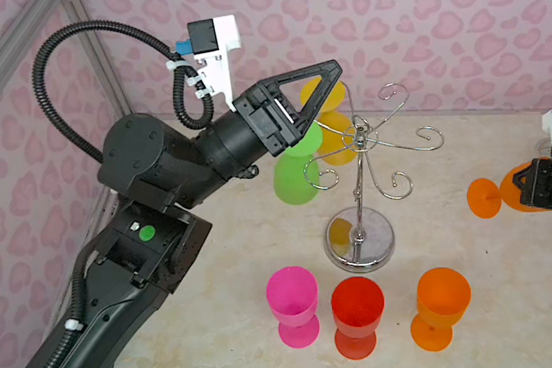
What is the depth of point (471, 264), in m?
0.97
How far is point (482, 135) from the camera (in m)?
1.19
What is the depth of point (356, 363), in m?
0.85
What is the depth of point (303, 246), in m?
1.00
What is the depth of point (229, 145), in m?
0.46
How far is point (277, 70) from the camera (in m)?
1.16
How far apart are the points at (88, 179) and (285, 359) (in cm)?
61.5
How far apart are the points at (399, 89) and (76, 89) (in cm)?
74.1
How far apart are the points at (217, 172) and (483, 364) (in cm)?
63.7
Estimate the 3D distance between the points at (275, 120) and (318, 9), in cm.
66.6
